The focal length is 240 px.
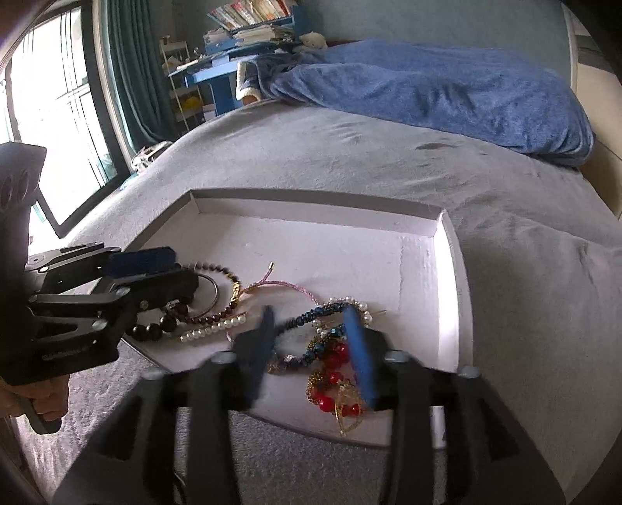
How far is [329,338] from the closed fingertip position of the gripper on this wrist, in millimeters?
21

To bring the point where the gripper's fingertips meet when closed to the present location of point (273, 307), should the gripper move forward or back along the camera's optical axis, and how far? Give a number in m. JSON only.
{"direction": "forward", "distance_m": 0.048}

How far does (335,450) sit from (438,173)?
375mm

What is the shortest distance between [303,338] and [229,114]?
0.742 metres

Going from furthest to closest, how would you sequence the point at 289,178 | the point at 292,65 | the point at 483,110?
the point at 292,65 → the point at 483,110 → the point at 289,178

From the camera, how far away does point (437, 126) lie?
1.934 feet

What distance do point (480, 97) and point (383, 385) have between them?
89.7 centimetres

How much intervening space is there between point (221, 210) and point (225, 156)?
0.238 metres

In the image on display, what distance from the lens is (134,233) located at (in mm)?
279

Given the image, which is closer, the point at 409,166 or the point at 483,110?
the point at 409,166

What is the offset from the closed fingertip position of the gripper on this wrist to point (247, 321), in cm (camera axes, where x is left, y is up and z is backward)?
(4.6, -1.2, -4.0)

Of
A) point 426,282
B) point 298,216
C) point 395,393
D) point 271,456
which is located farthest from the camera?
point 298,216

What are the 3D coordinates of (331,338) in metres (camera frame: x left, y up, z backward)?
(-0.014, -0.051, -0.140)

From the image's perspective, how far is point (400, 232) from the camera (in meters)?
0.217

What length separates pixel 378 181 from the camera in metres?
0.312

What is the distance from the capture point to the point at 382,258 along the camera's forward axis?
0.654 feet

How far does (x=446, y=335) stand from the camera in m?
0.134

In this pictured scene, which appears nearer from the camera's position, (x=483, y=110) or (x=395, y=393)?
(x=395, y=393)

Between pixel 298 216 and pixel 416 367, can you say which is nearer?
pixel 416 367

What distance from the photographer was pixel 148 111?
1.304 m

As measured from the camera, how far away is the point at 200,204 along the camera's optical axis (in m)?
0.278

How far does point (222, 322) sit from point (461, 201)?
310 mm

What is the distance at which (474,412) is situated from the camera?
0.046m

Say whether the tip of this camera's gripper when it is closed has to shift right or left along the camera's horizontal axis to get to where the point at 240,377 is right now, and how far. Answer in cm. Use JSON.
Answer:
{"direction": "left", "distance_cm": 2.3}

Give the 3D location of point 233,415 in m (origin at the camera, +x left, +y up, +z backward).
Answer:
(0.046, -0.099, -0.119)

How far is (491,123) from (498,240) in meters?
0.594

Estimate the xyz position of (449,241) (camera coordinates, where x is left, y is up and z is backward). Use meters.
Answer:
(-0.113, 0.011, -0.168)
